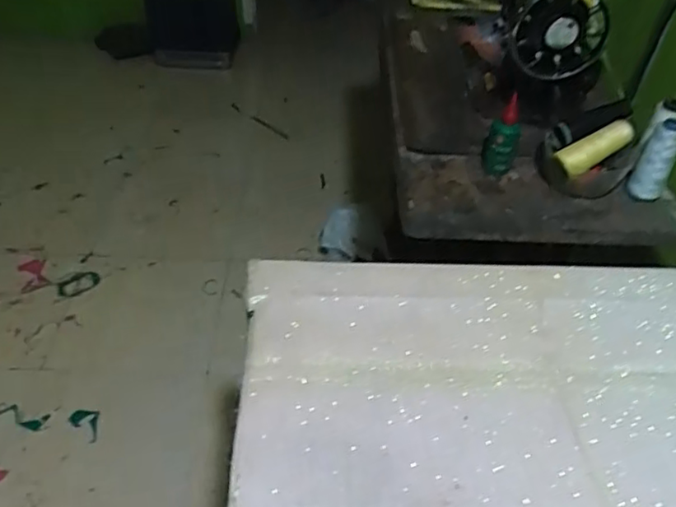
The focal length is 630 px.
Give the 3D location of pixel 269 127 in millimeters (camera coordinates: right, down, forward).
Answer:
(-244, -451, 2258)

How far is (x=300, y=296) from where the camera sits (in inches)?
27.74

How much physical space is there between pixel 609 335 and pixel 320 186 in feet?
4.928

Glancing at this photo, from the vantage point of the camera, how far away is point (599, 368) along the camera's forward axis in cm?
64.9

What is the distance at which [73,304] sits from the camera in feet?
5.532

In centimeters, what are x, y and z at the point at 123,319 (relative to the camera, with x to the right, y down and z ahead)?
(-55.6, 17.1, 163.7)

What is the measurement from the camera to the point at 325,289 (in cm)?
71.0

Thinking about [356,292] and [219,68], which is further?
[219,68]

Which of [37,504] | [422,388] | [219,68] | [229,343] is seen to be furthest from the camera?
[219,68]

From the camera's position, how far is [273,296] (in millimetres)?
704

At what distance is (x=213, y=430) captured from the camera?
1.414m

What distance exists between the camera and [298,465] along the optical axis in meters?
0.566

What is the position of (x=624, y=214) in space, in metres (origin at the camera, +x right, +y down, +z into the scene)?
(0.383, -0.052, 0.847)

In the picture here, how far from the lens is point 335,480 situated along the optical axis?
55.8 cm

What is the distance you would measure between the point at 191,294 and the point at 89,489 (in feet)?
1.845

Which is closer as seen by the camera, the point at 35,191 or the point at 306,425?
the point at 306,425

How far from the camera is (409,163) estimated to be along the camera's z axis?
0.897 m

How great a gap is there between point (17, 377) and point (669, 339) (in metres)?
1.392

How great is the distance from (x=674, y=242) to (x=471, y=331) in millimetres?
341

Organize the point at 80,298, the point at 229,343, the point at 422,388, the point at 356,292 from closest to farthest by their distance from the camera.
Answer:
the point at 422,388 < the point at 356,292 < the point at 229,343 < the point at 80,298

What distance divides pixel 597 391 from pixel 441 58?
63.8 cm

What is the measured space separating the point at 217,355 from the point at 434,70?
84.7 cm

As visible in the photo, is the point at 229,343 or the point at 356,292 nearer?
the point at 356,292
